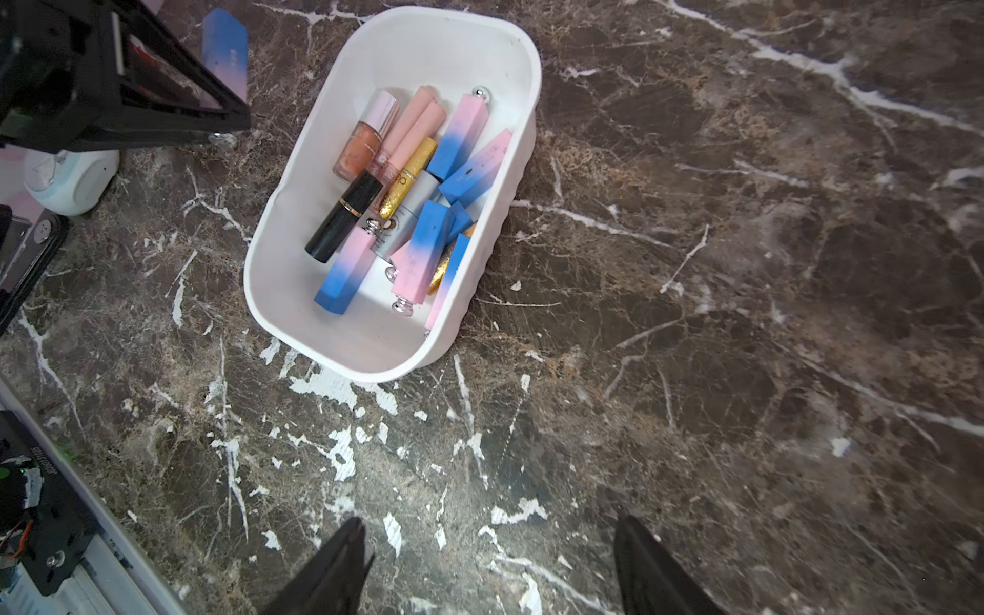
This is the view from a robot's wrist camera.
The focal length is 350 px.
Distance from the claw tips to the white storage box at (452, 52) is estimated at 30.0 cm.
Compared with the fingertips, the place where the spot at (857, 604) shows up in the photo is lower.
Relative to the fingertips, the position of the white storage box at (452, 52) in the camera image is higher.
